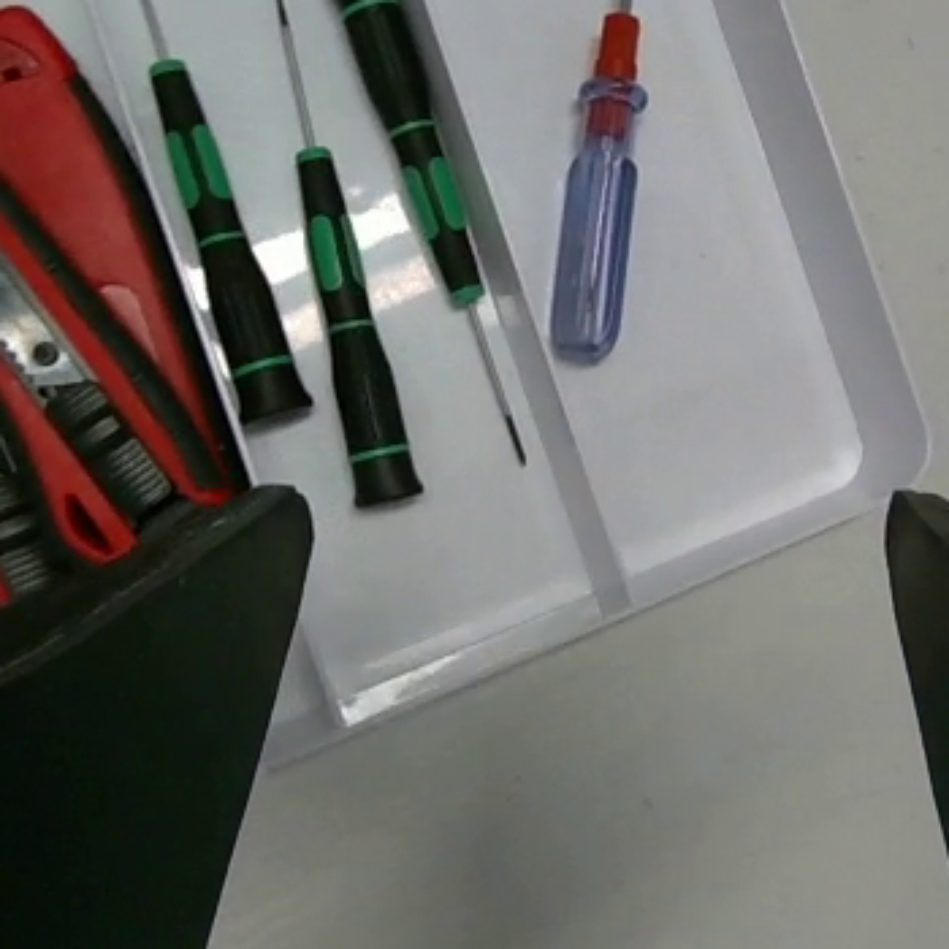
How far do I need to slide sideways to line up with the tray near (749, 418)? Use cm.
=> Right by 4.2 centimeters.
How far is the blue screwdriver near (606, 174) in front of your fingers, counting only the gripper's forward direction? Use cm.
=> 16.5 centimeters.
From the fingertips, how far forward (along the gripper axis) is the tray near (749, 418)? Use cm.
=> 12.5 centimeters.
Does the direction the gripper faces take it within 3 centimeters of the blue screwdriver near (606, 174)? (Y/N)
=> N.
